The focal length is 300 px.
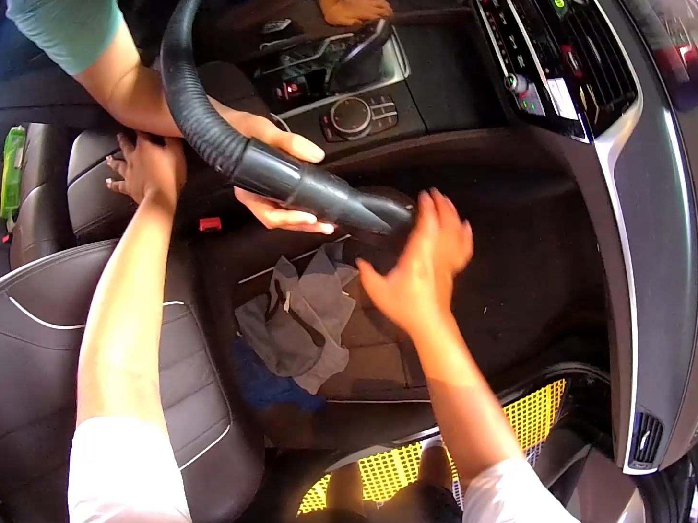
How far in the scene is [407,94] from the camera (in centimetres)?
37.7

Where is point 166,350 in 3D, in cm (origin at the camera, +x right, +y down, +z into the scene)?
(-32.4, 15.4, 43.4)

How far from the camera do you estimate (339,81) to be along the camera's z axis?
38.5 centimetres

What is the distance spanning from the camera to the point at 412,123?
0.382 meters

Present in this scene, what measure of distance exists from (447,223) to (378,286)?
107mm

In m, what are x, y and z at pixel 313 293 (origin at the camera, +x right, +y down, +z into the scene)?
(-0.061, 0.055, 0.504)

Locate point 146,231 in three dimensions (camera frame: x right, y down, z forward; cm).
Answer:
(-22.0, -3.2, 26.5)

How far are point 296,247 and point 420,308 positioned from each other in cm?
30.5

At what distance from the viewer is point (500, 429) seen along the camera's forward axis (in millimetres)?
275

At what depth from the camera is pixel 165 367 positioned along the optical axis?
428 millimetres

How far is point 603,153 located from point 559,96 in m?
0.084

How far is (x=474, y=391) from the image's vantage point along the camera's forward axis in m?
0.291

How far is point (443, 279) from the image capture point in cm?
32.0

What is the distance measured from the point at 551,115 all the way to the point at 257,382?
66.1 centimetres

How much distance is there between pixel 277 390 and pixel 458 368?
39.4 cm

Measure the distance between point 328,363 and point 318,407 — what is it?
5.00 inches

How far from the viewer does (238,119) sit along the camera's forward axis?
26.0 cm

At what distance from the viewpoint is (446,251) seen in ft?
1.045
